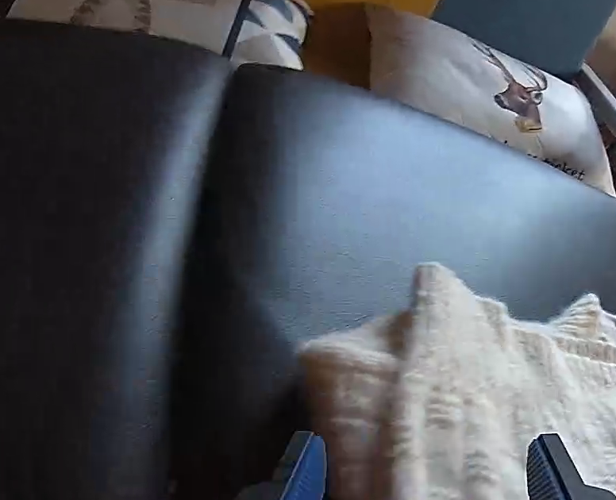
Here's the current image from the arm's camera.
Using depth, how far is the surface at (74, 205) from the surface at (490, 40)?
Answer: roughly 87.7 centimeters
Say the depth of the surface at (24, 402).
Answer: roughly 16.6 centimeters
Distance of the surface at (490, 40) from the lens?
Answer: roughly 86.2 centimeters
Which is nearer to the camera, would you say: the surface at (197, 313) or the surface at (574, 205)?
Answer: the surface at (197, 313)
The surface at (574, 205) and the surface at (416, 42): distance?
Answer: roughly 44.0 centimeters
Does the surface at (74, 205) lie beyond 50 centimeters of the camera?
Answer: no
